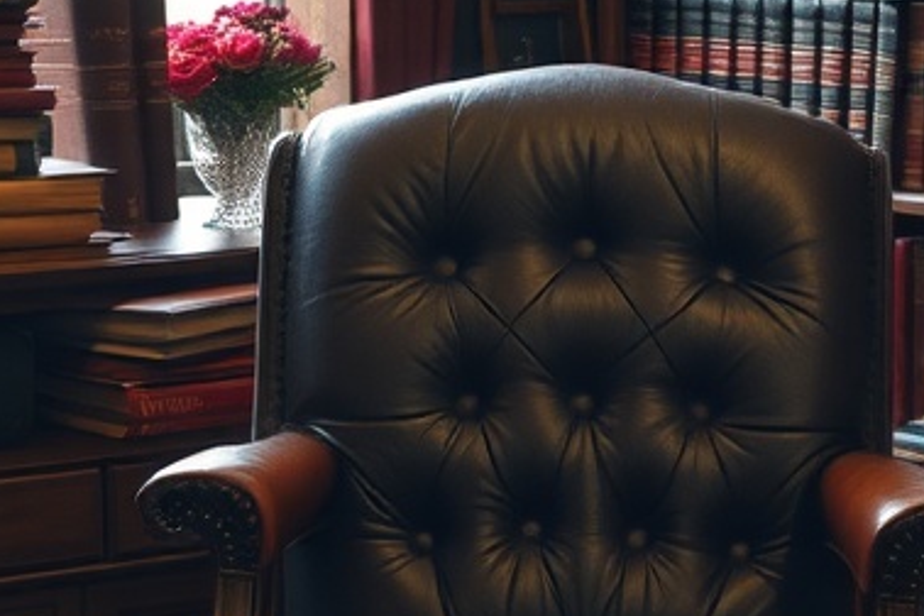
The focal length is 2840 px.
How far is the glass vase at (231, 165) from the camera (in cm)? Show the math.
Edges: (230, 123), (230, 231)
True size ≈ 13.7 cm
Size in the image = 231 - 123 = 108 px
Distance = focal length * true size / size in the image = 2840 * 13.7 / 108 = 360.3 cm
